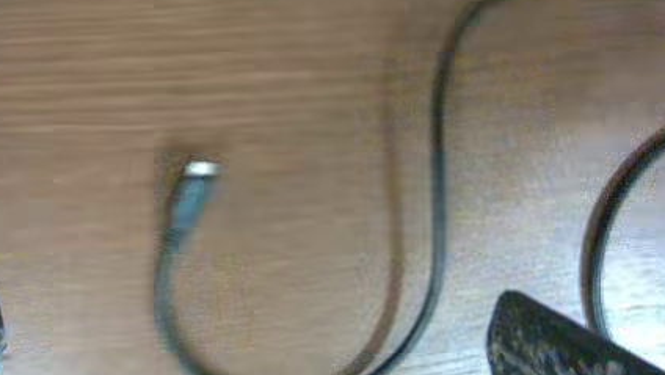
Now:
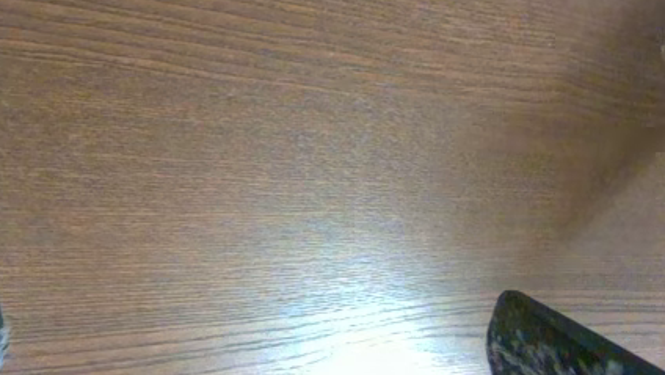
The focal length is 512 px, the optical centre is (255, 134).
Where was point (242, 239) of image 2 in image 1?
[197, 298]
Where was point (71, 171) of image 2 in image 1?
[1, 251]
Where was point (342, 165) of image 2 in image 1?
[304, 199]
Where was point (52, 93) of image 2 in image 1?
out of view
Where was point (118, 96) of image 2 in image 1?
[31, 168]
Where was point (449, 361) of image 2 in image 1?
out of view
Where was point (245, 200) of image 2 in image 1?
[192, 255]
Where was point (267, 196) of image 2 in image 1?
[217, 248]
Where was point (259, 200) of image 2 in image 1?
[208, 253]
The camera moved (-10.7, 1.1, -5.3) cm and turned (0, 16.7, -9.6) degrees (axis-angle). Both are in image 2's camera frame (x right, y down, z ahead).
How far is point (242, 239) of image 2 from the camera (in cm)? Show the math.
In image 1: (197, 298)
Lens distortion: small
Without the rotation = (197, 298) rotated by (0, -16.7, 9.6) degrees = (6, 286)
Shift in x = 6 − 242 = -236 px
Pixels from centre = 6 − 255 = -249 px
Depth = (focal length × move right − pixels from centre × move ahead) / shift = (512 × (-10.7) − (-249) × (-5.3)) / (-236) = (-5478.4 − 1319.7) / (-236) = -6798.1 / (-236) = 28.8 cm
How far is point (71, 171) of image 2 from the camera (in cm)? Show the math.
In image 1: (1, 251)
Lens distortion: small
Without the rotation = (1, 251) rotated by (0, -16.7, 9.6) degrees = (-245, 210)
Shift in x = -245 − 71 = -316 px
Pixels from centre = -245 − 255 = -500 px
Depth = (focal length × move right − pixels from centre × move ahead) / shift = (512 × (-10.7) − (-500) × (-5.3)) / (-316) = (-5478.4 − 2650) / (-316) = -8128.4 / (-316) = 25.7 cm
